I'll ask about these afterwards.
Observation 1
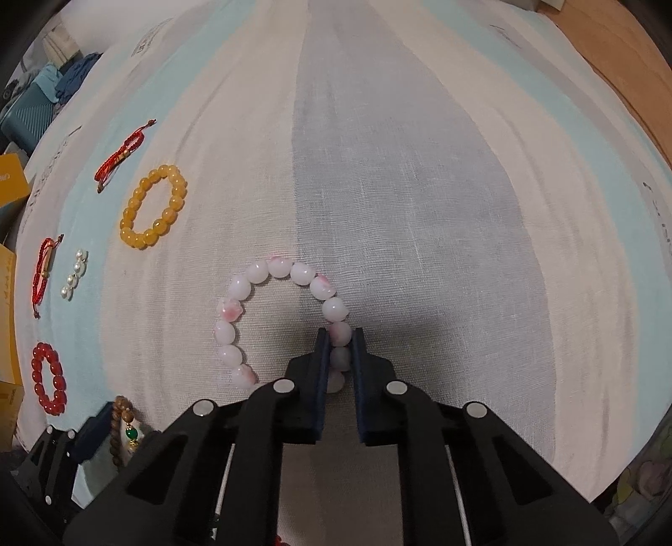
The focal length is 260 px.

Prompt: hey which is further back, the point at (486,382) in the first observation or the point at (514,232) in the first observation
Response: point at (514,232) in the first observation

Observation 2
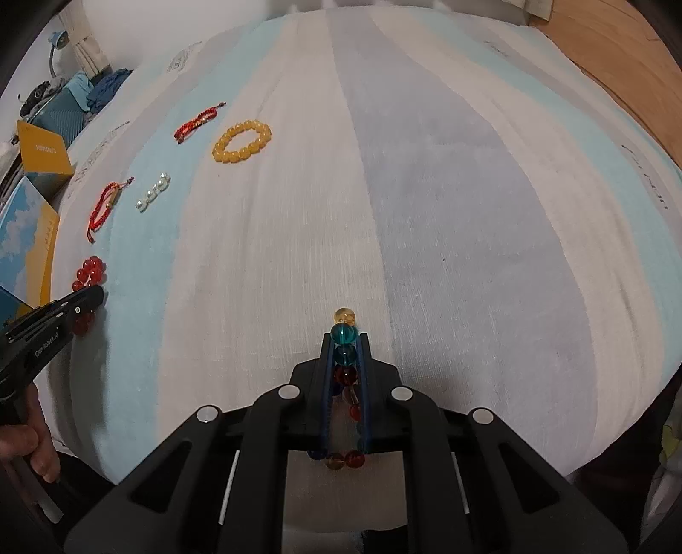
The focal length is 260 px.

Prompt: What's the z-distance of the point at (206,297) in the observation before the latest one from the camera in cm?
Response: 12.4

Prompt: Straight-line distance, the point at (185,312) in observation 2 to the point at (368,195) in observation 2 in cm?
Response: 14.7

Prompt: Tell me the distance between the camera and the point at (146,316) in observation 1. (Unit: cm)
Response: 11.9

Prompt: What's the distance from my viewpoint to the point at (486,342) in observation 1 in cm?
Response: 11.7

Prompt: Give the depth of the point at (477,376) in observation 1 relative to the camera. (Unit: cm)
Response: 11.2

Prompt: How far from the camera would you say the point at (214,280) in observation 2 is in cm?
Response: 15.4

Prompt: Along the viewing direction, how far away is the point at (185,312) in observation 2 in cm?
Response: 14.6

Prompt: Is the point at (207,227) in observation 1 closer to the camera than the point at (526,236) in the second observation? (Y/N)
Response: Y

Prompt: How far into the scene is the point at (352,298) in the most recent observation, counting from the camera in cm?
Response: 14.5

